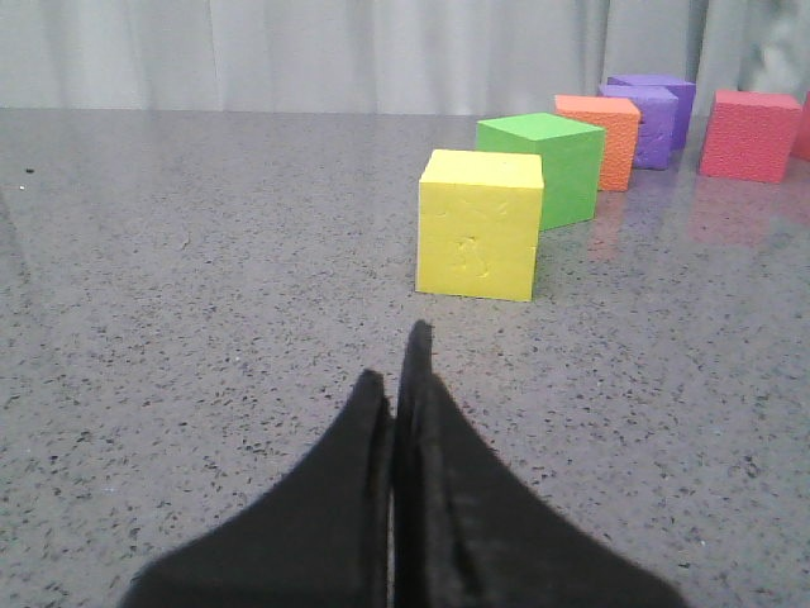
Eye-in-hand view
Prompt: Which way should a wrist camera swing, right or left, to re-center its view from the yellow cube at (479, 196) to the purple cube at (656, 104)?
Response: right

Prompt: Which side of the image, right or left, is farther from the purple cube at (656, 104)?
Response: left

